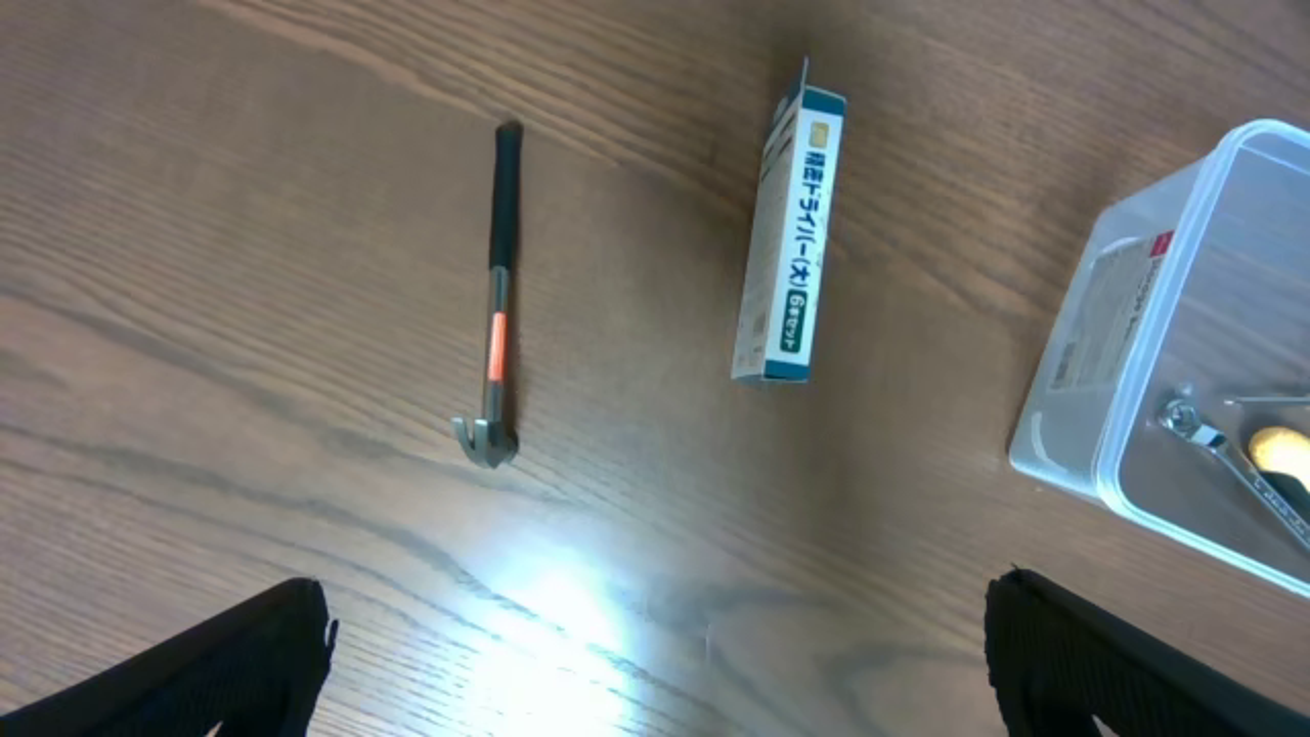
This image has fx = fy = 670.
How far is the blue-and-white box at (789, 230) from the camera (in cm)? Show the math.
Actual span ≈ 13.6 cm
Endpoints: (768, 382), (810, 86)
Span in the image = √((810 - 768)² + (382 - 86)²) = 299 px
Distance = focal length · actual span / span in the image = 670 · 13.6 / 299 = 30.5 cm
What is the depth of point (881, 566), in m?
0.369
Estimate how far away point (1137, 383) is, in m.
0.282
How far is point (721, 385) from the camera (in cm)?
37.1
